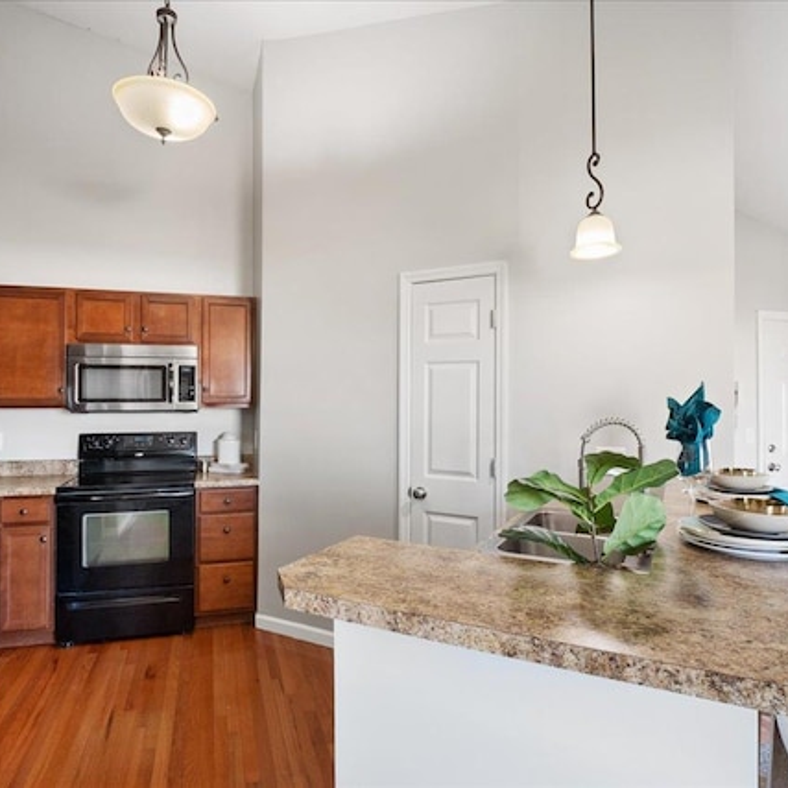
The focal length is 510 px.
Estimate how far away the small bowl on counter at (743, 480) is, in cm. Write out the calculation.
Edges: (708, 478), (770, 481)
Physical size ~ 19.5 cm
Size in pixels = sqrt((770 - 708)**2 + (481 - 478)**2) = 62 px
Depth = focal length * physical size / size in pixels = 510 * 19.5 / 62 = 160.4 cm
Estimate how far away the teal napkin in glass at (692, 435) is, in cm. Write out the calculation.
Edges: (700, 383), (699, 474)
Physical size ~ 33.5 cm
Size in pixels = sqrt((700 - 699)**2 + (474 - 383)**2) = 91 px
Depth = focal length * physical size / size in pixels = 510 * 33.5 / 91 = 187.7 cm
